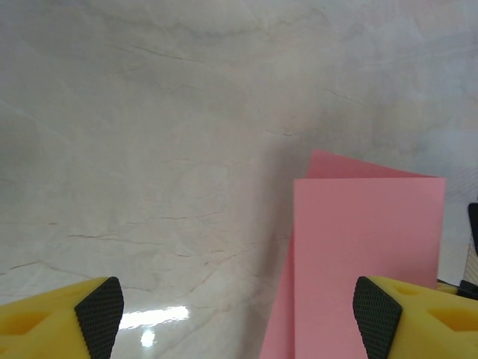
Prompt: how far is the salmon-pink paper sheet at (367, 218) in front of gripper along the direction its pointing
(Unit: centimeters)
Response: 8.9cm

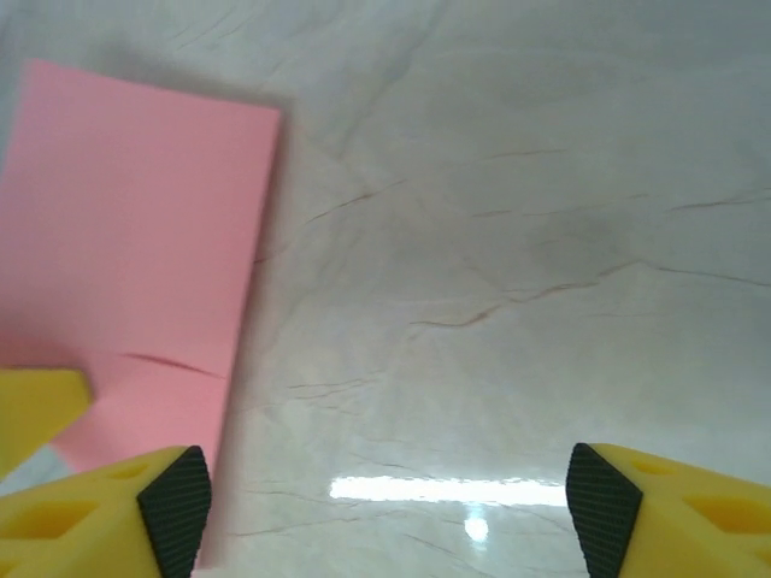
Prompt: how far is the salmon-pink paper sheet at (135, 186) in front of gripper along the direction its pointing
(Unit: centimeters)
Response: 11.7cm

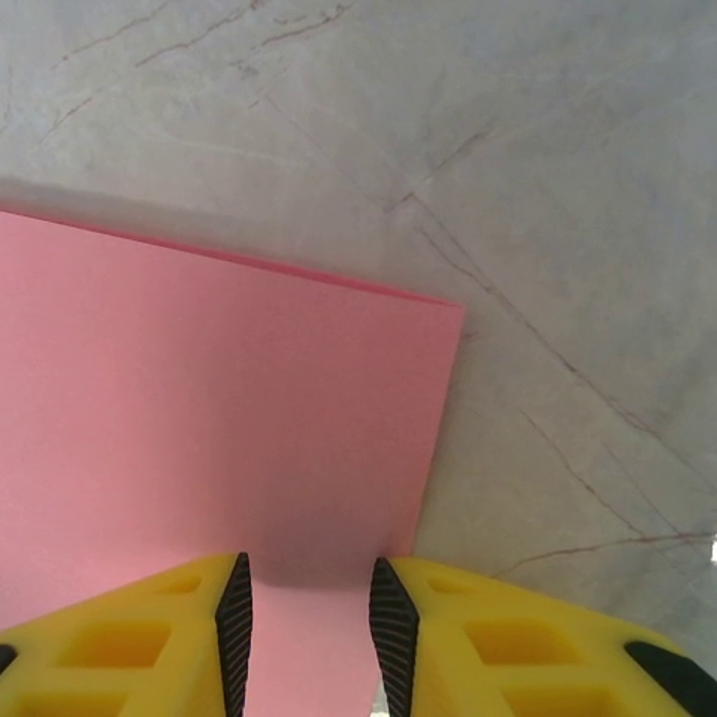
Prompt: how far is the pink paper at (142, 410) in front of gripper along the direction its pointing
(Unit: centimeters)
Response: 1.5cm

